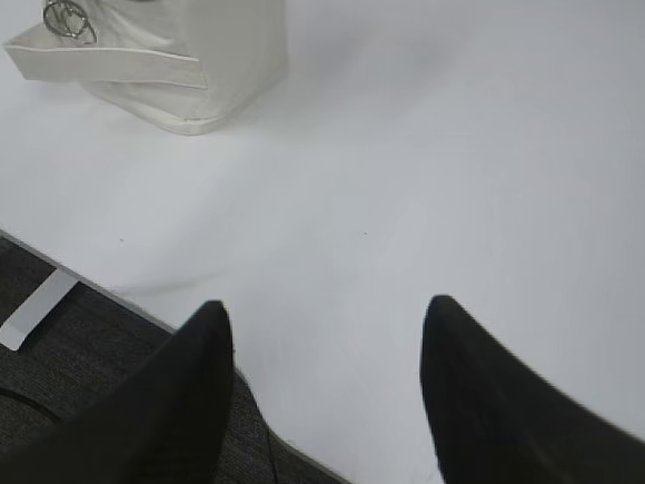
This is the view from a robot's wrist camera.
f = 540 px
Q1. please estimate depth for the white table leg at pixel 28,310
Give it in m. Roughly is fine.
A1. approximately 1.33 m

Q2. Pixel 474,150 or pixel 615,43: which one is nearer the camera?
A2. pixel 474,150

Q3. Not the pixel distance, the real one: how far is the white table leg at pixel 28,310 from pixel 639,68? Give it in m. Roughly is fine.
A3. approximately 1.34 m

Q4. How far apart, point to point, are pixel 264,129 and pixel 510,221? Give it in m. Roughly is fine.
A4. approximately 0.23 m

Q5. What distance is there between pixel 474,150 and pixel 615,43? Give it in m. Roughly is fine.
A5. approximately 0.22 m

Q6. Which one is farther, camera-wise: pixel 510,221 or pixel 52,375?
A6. pixel 52,375

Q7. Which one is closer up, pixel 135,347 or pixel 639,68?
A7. pixel 639,68

